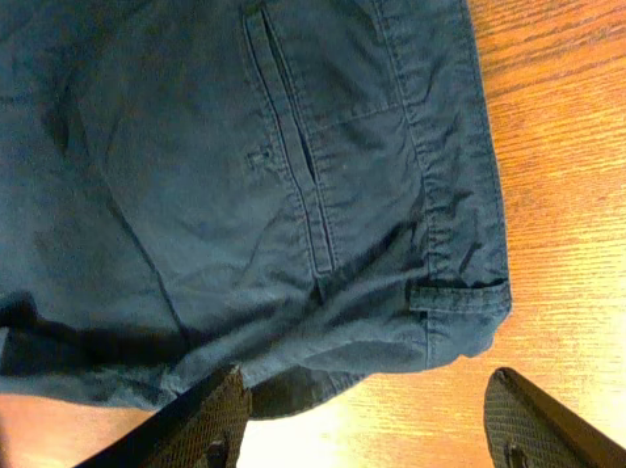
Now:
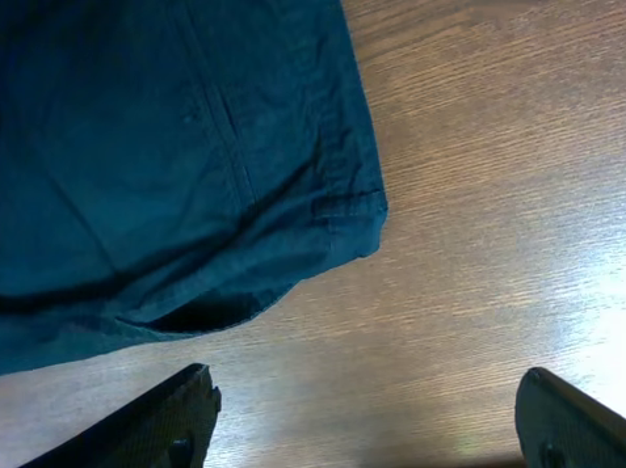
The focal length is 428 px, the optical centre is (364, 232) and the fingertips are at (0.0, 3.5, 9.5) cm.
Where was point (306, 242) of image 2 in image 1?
[395, 335]
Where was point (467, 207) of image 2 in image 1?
[621, 313]
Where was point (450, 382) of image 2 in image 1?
out of view
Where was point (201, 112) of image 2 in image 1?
[273, 149]
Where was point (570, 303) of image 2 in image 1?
out of view
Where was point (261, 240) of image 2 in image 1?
[338, 328]
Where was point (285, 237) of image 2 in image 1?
[369, 328]
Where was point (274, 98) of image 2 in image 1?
[365, 138]
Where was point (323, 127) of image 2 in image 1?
[428, 182]
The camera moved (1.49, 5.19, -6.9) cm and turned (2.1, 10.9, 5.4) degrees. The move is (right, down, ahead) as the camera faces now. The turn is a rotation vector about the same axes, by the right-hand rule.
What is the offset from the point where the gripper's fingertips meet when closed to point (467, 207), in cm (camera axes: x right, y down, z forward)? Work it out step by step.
In image 1: (621, 313)
Lens distortion: small
Corrected for the turn = (621, 313) rotated by (-2.1, -10.9, -5.4) degrees = (528, 302)
Parallax in y = 302 − 207 = 95 px
Pixels from centre = 302 − 232 = 70 px
Depth = (focal length × move down − pixels from centre × move ahead) / parallax = (428 × 5.19 − 70 × (-6.9)) / 95 = (2221.32 − (-483)) / 95 = 2704.32 / 95 = 28.5 cm
Right of the camera = (x − centre x) × depth / focal length = (467 − 364) × 28.5 / 428 = 6.9 cm
Down from the camera = (y − centre y) × depth / focal length = (207 − 232) × 28.5 / 428 = -1.7 cm
From the fingertips = (right, down, depth) − fingertips = (6.9, -1.7, 28.5) − (0.0, 3.5, 9.5) = (6.9, -5.2, 19.0) cm
Would the fingertips close on that exact spot? no
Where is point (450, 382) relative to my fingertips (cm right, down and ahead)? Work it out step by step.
In image 1: out of view, so can't triangulate
Estimated depth ≈ 31.2 cm
Right of the camera = (x − centre x) × depth / focal length = (450 − 364) × 31.2 / 428 = 6.3 cm
Down from the camera = (y − centre y) × depth / focal length = (382 − 232) × 31.2 / 428 = 10.9 cm
From the fingertips = (right, down, depth) − fingertips = (6.3, 10.9, 31.2) − (0.0, 3.5, 9.5) = (6.3, 7.4, 21.7) cm
Would the fingertips close on that exact spot? no
